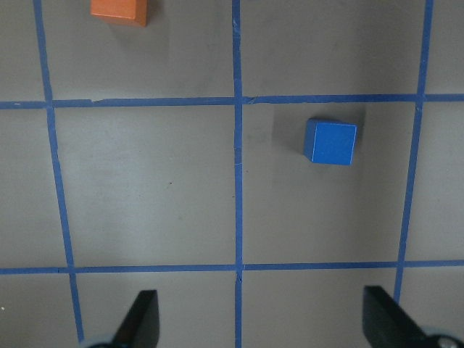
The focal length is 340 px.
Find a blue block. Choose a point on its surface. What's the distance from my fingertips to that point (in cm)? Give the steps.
Where the fingertips would meet: at (258, 295), depth ~ 16.0 cm
Blue block: at (329, 141), depth ~ 40.3 cm
Ahead = object depth - fingertip depth = 40.3 - 16.0 = 24.3 cm
Right of the fingertips ~ 10.3 cm
Down from the fingertips ~ -9.7 cm
Straight-line distance = sqrt(ahead**2 + right**2 + down**2) = sqrt(24.3**2 + 10.3**2 + (-9.7)**2) = 28.1 cm
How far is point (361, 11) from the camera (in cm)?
41.6
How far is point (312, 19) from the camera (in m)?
0.418
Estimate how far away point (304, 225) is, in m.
0.481
